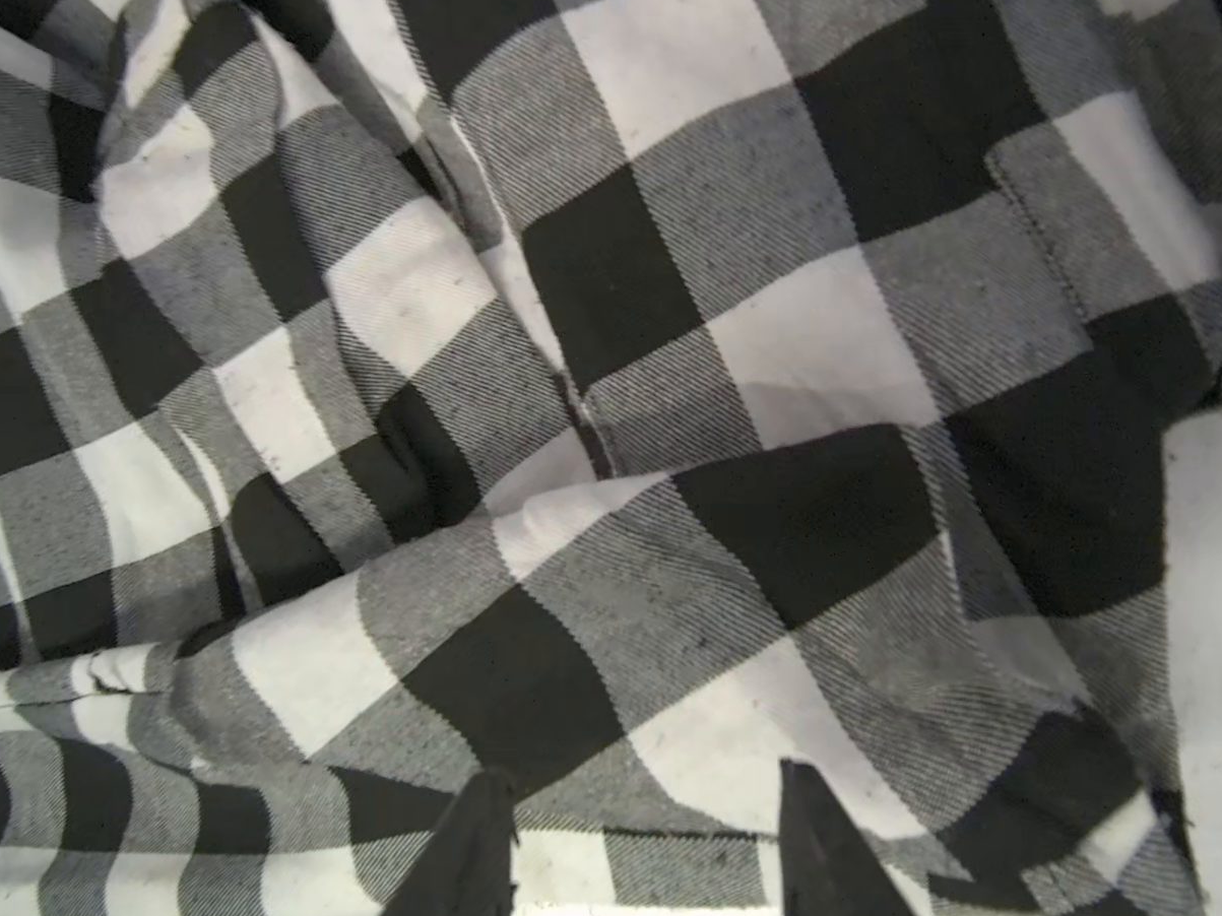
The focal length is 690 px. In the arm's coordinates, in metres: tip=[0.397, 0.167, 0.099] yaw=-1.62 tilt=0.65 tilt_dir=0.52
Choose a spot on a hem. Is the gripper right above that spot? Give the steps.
Hem: at (628, 868)
Where the gripper would land: (718, 698)
Error right in the picture ~ -0.027 m
Error up in the picture ~ -0.044 m
Picture right, in the arm's axes = (cos(yaw), sin(yaw)) = (cos(-1.62), sin(-1.62)) = (-0.049, -0.999)
Picture up, in the arm's axes = (-sin(yaw), cos(yaw)) = (0.999, -0.049)
Move = error right * picture right + error up * picture up = -0.027 * (-0.049, -0.999) + (-0.044) * (0.999, -0.049) = (-0.043, 0.029) m
Goal = tip + move = (0.397, 0.167) + (-0.043, 0.029) = (0.354, 0.196) m
Distance to move = sqrt((-0.043)**2 + 0.029**2) = 0.052 m
Lined up (within 0.02 m)? 0.052 >= 0.02, so no
